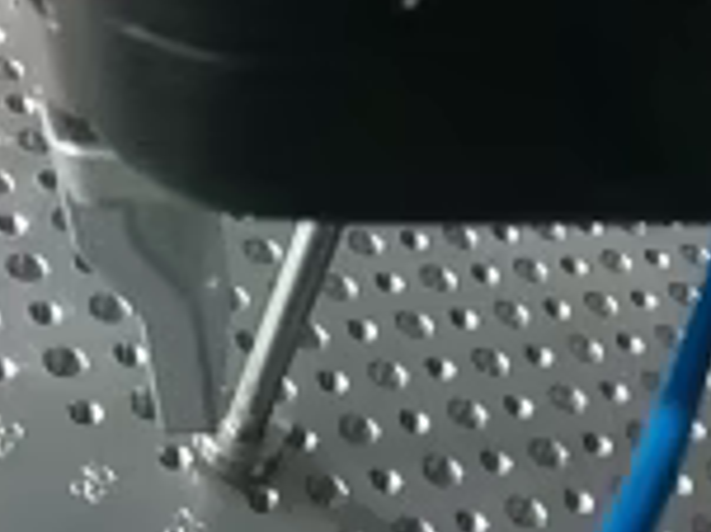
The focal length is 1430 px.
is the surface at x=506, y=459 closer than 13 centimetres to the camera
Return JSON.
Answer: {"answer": false}
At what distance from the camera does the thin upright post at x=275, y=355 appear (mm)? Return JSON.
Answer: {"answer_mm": 268}
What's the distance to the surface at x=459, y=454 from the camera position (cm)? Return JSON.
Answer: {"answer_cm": 30.7}
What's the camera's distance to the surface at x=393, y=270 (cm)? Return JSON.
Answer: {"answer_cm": 34.6}
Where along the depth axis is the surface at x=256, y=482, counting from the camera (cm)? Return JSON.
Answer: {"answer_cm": 28.5}
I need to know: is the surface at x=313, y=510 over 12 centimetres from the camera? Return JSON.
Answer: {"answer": true}
